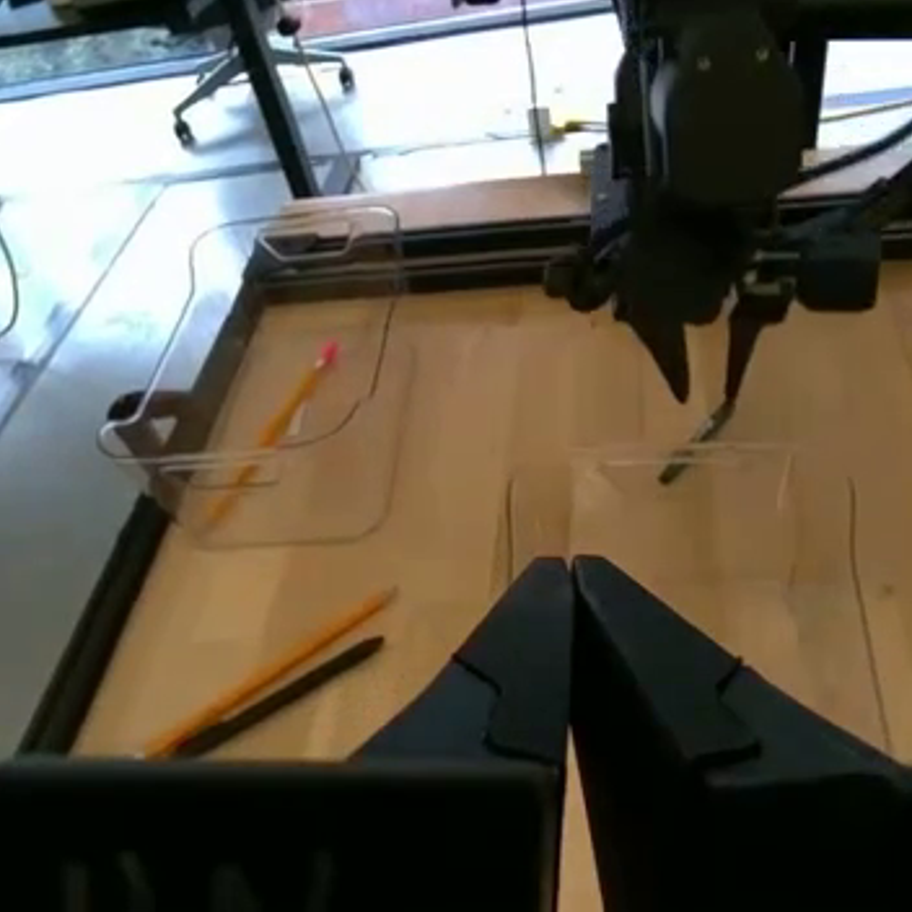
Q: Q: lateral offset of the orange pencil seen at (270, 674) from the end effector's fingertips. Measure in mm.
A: Something like 147 millimeters to the left.
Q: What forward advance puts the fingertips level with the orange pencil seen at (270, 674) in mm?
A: Roughly 336 millimeters.
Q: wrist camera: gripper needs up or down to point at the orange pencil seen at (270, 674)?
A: Move down in the image.
